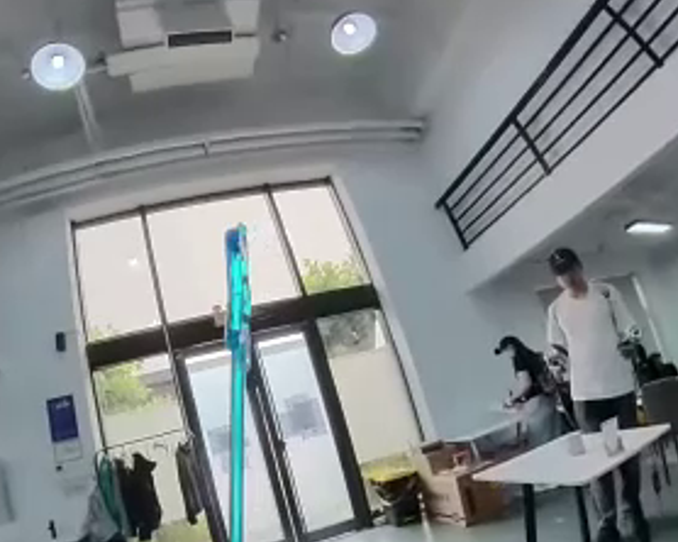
(1) how far the point at (x=413, y=108) from the point at (x=184, y=181)
(A) 2.2 m
(B) 3.3 m
Solution: (B) 3.3 m
(2) What is the distance between the camera and the point at (x=179, y=318)?
(A) 7.7 m
(B) 3.8 m
Solution: (B) 3.8 m
(3) Compare the depth of the point at (x=313, y=101) and the point at (x=184, y=181); which is closer to the camera?
(A) the point at (x=184, y=181)
(B) the point at (x=313, y=101)
Solution: (A) the point at (x=184, y=181)
(4) Report the depth value at the point at (x=481, y=181).
(A) 4.7 m
(B) 9.2 m
(C) 1.2 m
(D) 2.3 m
Solution: (A) 4.7 m
(5) The point at (x=93, y=538) and the point at (x=359, y=299): which is further from the camera?
(A) the point at (x=93, y=538)
(B) the point at (x=359, y=299)
Solution: (B) the point at (x=359, y=299)
(6) How far does the point at (x=413, y=108) lie from the point of view of this shot?
(A) 5.5 m
(B) 2.8 m
(C) 10.8 m
(D) 1.4 m
Solution: (A) 5.5 m
